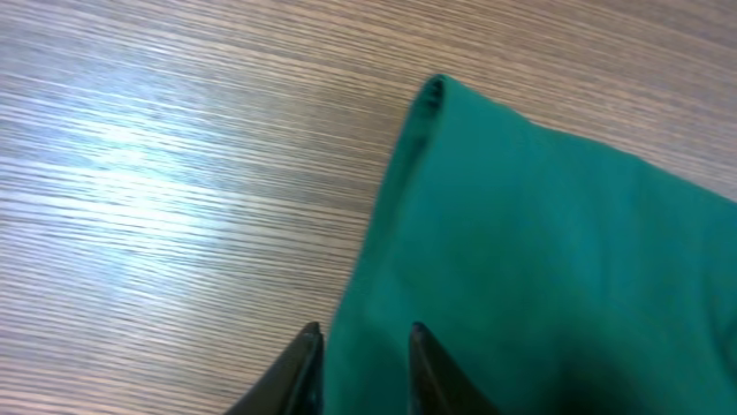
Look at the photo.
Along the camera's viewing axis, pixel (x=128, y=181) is 163 mm out.
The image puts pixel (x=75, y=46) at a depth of 164 mm.
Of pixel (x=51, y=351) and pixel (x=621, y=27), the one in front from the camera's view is pixel (x=51, y=351).
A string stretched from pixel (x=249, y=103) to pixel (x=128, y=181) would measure 63 mm.
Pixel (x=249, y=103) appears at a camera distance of 173 mm.
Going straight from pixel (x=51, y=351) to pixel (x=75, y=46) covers 131 mm.
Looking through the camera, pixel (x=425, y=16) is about 190 mm away.
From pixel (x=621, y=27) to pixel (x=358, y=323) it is 215 mm.
